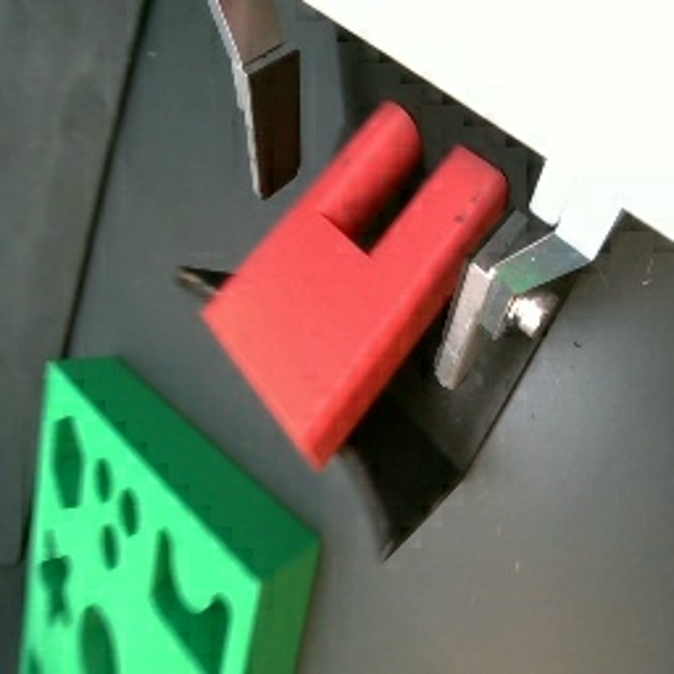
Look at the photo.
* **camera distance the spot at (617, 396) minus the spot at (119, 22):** -15.6 cm
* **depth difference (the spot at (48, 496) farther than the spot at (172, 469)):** 7.2 cm
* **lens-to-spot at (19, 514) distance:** 44.7 cm
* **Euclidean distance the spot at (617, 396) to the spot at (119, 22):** 36.1 cm
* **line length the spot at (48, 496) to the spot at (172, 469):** 14.6 cm
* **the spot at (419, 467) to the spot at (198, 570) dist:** 12.4 cm
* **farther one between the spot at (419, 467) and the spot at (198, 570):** the spot at (198, 570)
